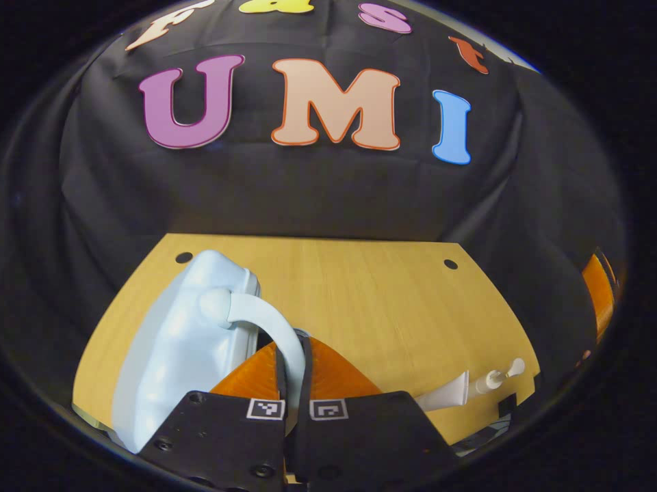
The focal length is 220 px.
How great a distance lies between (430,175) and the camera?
23.68 inches

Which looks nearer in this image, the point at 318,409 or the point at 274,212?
the point at 318,409

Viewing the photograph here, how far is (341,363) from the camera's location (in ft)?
0.35

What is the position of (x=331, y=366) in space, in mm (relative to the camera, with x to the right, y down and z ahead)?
(4, 74, 102)

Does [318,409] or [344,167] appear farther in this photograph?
[344,167]

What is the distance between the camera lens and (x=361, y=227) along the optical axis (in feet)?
2.28

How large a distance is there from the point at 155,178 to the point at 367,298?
2.282 feet

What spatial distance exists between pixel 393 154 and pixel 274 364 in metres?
0.61

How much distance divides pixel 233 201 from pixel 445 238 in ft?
2.49

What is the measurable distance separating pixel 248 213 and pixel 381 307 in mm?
466

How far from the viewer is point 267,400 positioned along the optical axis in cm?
6.4

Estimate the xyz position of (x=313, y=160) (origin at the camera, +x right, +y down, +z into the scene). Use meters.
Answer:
(-0.032, -0.251, 0.528)

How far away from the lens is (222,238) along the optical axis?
2.098 feet

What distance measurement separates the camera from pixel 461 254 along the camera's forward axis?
0.71 meters

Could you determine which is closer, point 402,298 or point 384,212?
point 402,298

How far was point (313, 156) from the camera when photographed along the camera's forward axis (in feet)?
1.70

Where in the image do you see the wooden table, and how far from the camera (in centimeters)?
[375, 301], 49.2 centimeters

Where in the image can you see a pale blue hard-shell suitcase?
(176, 355)

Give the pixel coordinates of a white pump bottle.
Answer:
(451, 395)

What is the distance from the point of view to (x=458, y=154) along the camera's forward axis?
563mm
